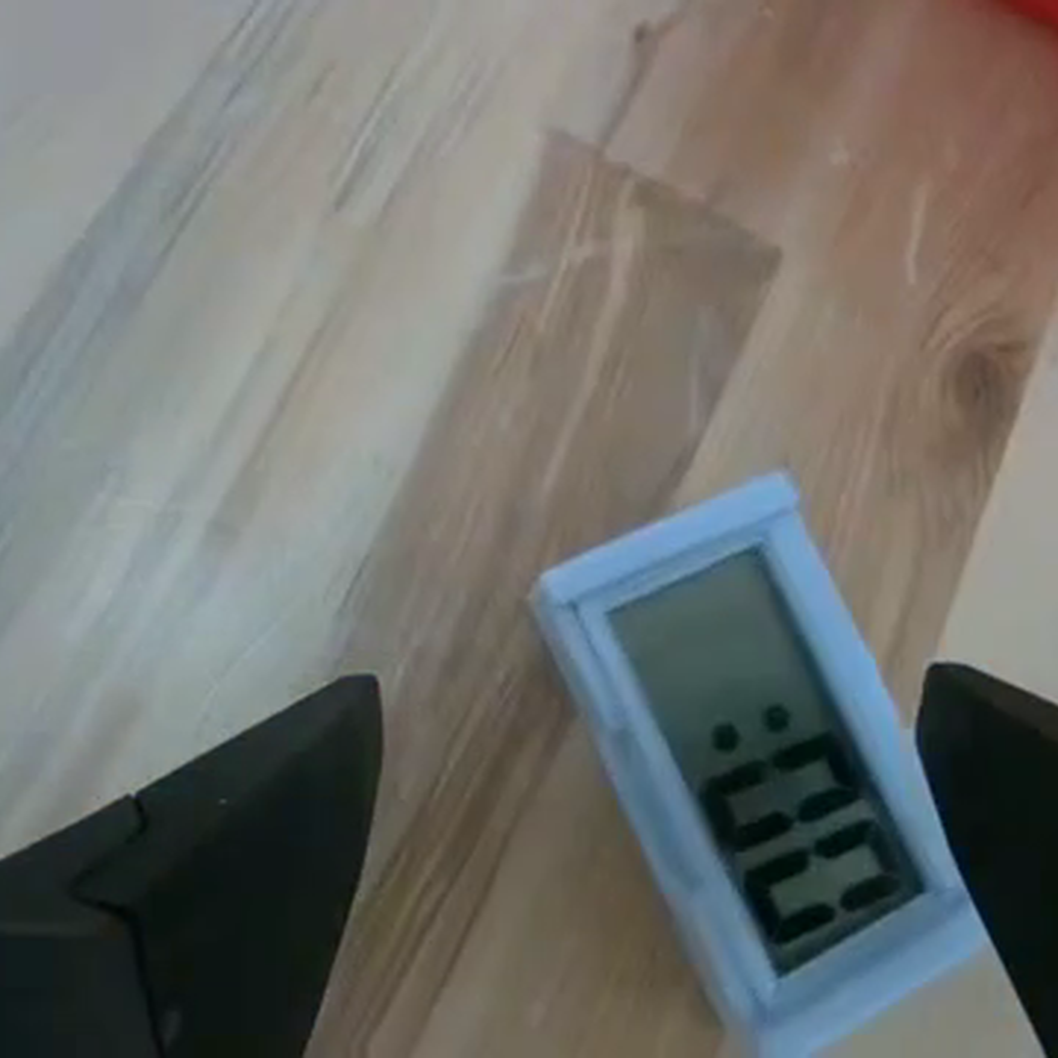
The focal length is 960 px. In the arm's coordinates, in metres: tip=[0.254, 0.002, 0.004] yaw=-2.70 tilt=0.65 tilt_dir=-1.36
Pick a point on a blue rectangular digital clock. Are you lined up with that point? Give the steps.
Blue rectangular digital clock: at (703, 642)
Where the gripper would land, going straight down: (641, 713)
Offset right in the picture ≈ 0.008 m
Offset up in the picture ≈ 0.010 m
Picture right, in the arm's axes = (cos(yaw), sin(yaw)) = (cos(-2.70), sin(-2.70)) = (-0.904, -0.427)
Picture up, in the arm's axes = (-sin(yaw), cos(yaw)) = (0.427, -0.904)
Move = offset right × picture right + offset up × picture up = 0.008 × (-0.904, -0.427) + 0.010 × (0.427, -0.904) = (-0.003, -0.012) m
New position = tip + move = (0.254, 0.002) + (-0.003, -0.012) = (0.251, -0.010) m
Length of the move = √((-0.003)² + (-0.012)²) = 0.012 m
Lined up (within 0.02 m)? 0.012 < 0.02, so yes
